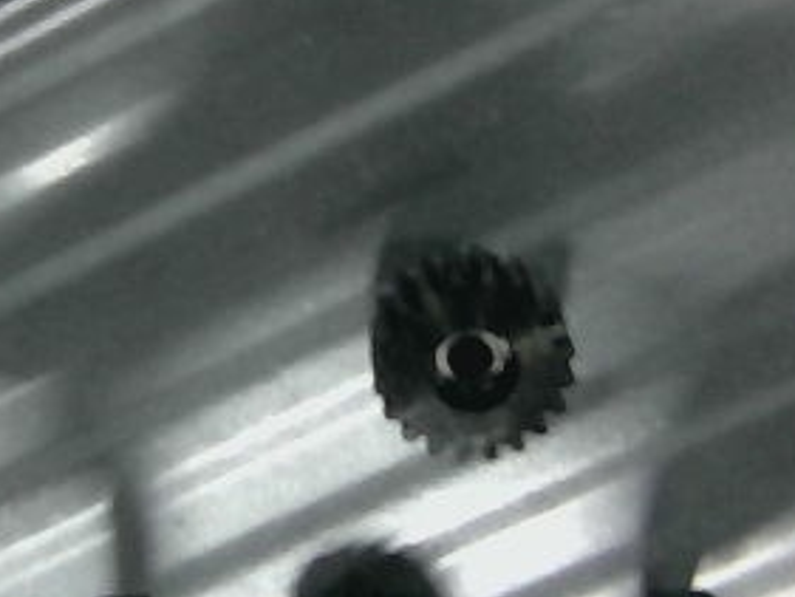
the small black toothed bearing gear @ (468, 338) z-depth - 0.139 meters
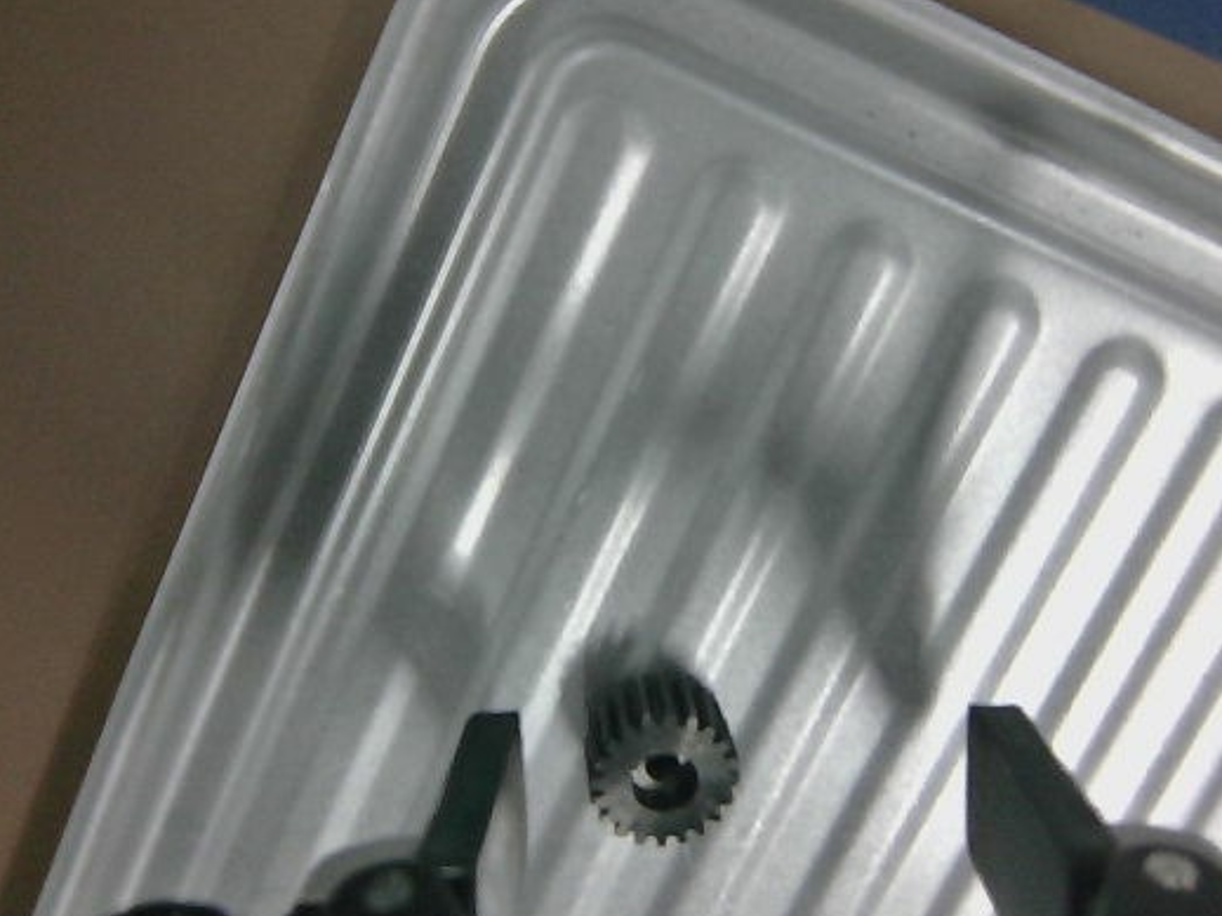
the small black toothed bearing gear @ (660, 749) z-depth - 0.150 meters
